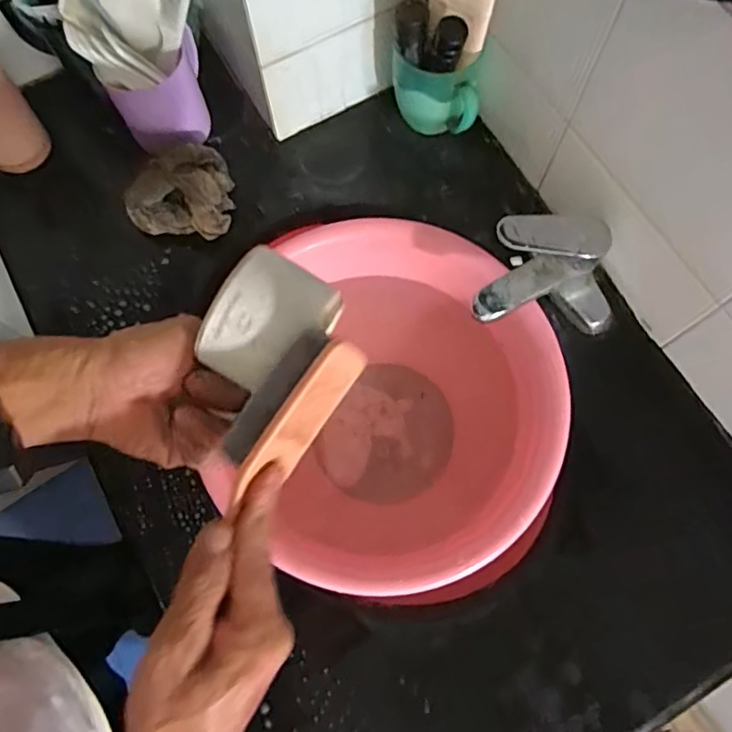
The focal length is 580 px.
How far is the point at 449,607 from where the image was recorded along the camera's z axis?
19.10 inches

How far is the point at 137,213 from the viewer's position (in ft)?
1.845

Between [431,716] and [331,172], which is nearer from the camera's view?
[431,716]

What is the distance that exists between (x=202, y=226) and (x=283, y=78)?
16.2cm

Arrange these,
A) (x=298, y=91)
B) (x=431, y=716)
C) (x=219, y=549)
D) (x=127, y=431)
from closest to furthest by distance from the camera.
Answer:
(x=219, y=549) → (x=127, y=431) → (x=431, y=716) → (x=298, y=91)

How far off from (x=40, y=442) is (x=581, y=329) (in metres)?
0.458

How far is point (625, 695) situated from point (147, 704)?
0.377 m

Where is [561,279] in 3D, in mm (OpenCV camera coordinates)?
(174, -77, 512)

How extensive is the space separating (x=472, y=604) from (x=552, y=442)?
6.16 inches

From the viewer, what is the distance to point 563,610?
0.480 meters

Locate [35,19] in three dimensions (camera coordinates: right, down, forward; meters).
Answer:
(-0.310, -0.325, 0.540)

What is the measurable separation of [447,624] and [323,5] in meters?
0.542

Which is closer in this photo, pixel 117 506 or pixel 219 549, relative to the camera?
pixel 219 549

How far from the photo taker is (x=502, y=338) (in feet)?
1.866

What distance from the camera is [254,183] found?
0.599 metres

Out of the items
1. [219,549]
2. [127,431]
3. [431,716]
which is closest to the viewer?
[219,549]

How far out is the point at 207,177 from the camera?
21.48 inches

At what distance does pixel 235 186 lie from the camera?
0.597 meters

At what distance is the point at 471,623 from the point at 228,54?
676 mm

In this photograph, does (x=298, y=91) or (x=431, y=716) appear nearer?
(x=431, y=716)

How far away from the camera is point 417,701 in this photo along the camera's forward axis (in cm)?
45.3

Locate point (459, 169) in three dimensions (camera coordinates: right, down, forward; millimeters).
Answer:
(96, -203, 594)

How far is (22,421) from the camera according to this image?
0.332m
